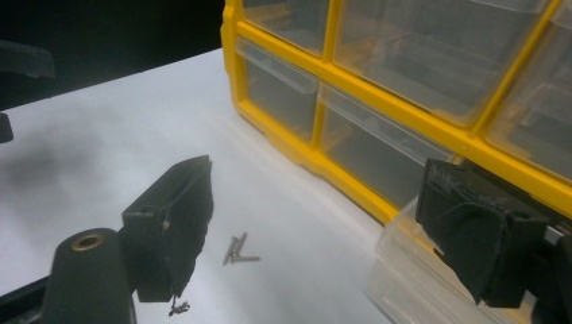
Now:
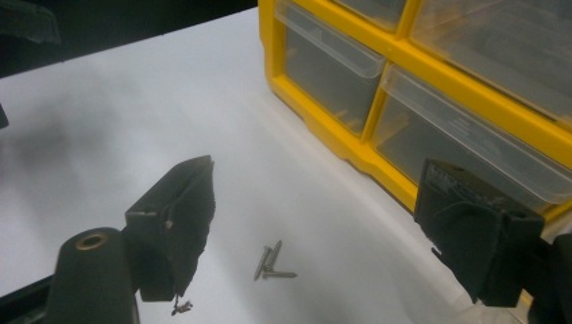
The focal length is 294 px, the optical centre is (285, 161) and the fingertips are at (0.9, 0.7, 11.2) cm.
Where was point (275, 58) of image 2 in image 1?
[239, 86]
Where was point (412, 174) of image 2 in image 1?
[356, 173]
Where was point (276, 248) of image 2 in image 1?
[242, 238]
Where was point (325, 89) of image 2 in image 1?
[281, 108]
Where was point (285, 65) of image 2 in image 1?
[248, 91]
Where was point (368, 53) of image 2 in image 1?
[306, 74]
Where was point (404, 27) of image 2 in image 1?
[327, 53]
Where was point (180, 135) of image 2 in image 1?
[158, 153]
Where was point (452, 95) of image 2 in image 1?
[367, 101]
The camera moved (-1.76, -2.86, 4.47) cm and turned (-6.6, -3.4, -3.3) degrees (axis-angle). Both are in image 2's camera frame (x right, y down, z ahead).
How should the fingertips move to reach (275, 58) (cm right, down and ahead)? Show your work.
Same point in image 1: (239, 86)
Lens distortion: small
With the camera's turn undone = (239, 86) rotated by (6.6, 3.4, 3.3) degrees = (261, 47)
Disparity in x = 261 − 275 = -14 px
Pixels from centre = 261 − 285 = -24 px
Depth = (focal length × move right − pixels from centre × move ahead) / disparity = (294 × (-1.76) − (-24) × 4.47) / (-14) = (-517.44 − (-107.28)) / (-14) = -410.16 / (-14) = 29.3 cm
Right of the camera = (x − centre x) × depth / focal length = (275 − 285) × 29.3 / 294 = -1.0 cm
Down from the camera = (y − centre y) × depth / focal length = (58 − 161) × 29.3 / 294 = -10.3 cm
From the fingertips = (right, down, depth) − fingertips = (-1.0, -10.3, 29.3) − (0.9, 0.7, 11.2) = (-1.9, -11.0, 18.1) cm
Would the fingertips close on that exact spot? no
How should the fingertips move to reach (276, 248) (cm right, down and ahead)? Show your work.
Same point in image 1: (242, 238)
Lens distortion: small
With the camera's turn undone = (242, 238) rotated by (6.6, 3.4, 3.3) degrees = (257, 200)
Disparity in y = 200 − 248 = -48 px
Pixels from centre = 200 − 161 = 39 px
Depth = (focal length × move down − pixels from centre × move ahead) / disparity = (294 × (-2.86) − 39 × 4.47) / (-48) = (-840.84 − 174.33) / (-48) = -1015.17 / (-48) = 21.1 cm
Right of the camera = (x − centre x) × depth / focal length = (276 − 285) × 21.1 / 294 = -0.6 cm
Down from the camera = (y − centre y) × depth / focal length = (248 − 161) × 21.1 / 294 = 6.2 cm
From the fingertips = (right, down, depth) − fingertips = (-0.6, 6.2, 21.1) − (0.9, 0.7, 11.2) = (-1.5, 5.5, 9.9) cm
Would the fingertips close on that exact spot? no
